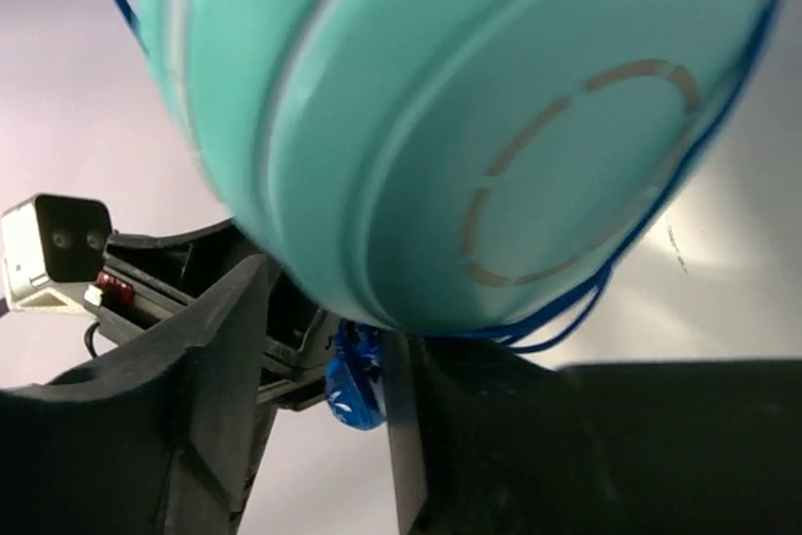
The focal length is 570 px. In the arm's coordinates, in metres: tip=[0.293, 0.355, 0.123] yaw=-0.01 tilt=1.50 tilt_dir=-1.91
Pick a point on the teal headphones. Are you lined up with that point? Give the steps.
Teal headphones: pixel (449, 63)
Spot straight below the gripper: (705, 193)
Offset right in the image ≈ -0.069 m
Offset up in the image ≈ 0.060 m
Image right, in the arm's axes = (cos(yaw), sin(yaw)) = (cos(-0.01), sin(-0.01)) = (1.000, -0.010)
Image up, in the arm's axes = (-sin(yaw), cos(yaw)) = (0.010, 1.000)
Move = offset right × image right + offset up × image up = -0.069 × (1.000, -0.010) + 0.060 × (0.010, 1.000) = (-0.068, 0.061) m
New position = tip + move = (0.293, 0.355) + (-0.068, 0.061) = (0.225, 0.416) m
Distance to move = √((-0.068)² + 0.061²) = 0.091 m
Lined up (within 0.02 m)? 0.091 ≥ 0.02, so no
